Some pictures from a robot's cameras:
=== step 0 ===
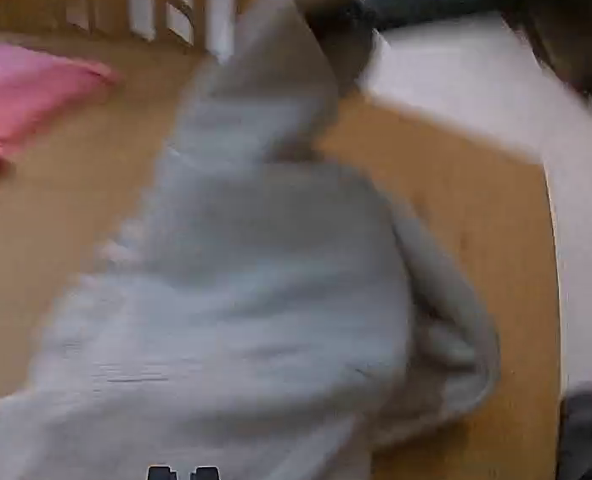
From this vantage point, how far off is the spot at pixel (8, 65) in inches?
around 19.2 inches
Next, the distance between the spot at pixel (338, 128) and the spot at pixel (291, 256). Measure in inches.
around 11.3 inches
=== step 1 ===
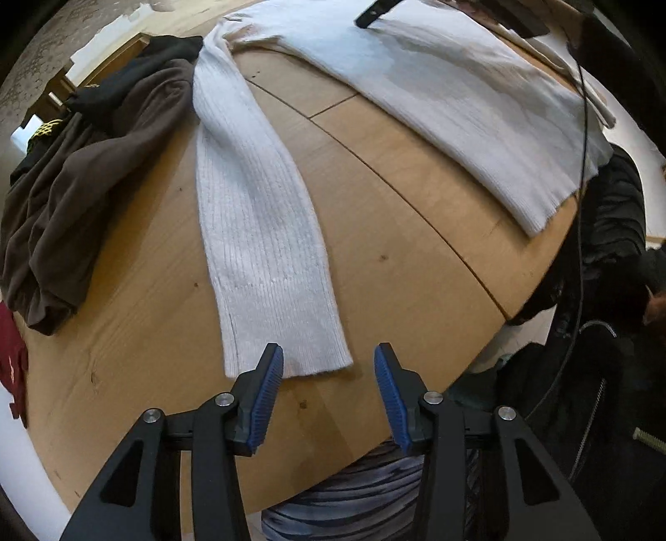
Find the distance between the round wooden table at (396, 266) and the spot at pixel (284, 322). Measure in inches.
around 2.8 inches
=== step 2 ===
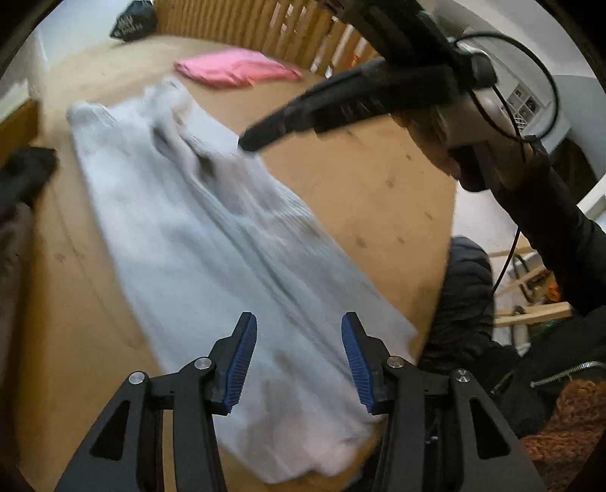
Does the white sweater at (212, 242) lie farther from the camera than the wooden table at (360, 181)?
no
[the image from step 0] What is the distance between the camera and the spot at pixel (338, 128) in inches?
around 19.7 inches
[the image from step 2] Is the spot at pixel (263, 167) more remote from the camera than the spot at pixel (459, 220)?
no
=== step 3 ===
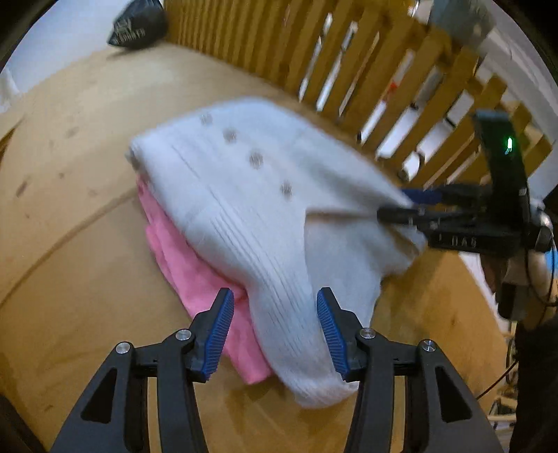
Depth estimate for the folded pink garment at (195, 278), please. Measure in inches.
around 6.3 inches
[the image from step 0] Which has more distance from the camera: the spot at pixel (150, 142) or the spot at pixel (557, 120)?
the spot at pixel (557, 120)
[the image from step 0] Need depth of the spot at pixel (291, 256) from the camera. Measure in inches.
around 9.5 inches
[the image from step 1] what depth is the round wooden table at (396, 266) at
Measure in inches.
around 5.9 inches
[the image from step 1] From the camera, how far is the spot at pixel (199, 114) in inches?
around 6.7 inches
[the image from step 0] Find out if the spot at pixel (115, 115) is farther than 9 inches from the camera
yes
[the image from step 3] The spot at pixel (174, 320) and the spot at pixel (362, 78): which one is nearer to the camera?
the spot at pixel (174, 320)
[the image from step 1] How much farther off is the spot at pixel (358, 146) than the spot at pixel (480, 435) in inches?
around 4.2 inches
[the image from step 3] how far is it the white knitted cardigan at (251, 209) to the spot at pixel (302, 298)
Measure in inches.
around 2.9 inches
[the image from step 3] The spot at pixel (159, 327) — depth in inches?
around 6.2 inches
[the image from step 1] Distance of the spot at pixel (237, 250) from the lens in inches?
around 5.9 inches
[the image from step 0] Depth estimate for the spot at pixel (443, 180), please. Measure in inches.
around 18.2 inches
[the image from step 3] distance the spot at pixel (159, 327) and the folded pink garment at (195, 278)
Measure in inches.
around 2.4 inches
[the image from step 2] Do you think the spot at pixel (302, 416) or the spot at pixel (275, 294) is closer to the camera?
the spot at pixel (302, 416)
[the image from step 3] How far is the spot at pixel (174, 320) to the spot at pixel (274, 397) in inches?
around 4.4 inches
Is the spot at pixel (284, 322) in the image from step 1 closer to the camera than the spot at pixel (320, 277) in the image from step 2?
yes
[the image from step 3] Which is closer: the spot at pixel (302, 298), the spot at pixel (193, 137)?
the spot at pixel (302, 298)
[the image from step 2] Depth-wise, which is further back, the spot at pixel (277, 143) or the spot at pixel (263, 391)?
the spot at pixel (277, 143)
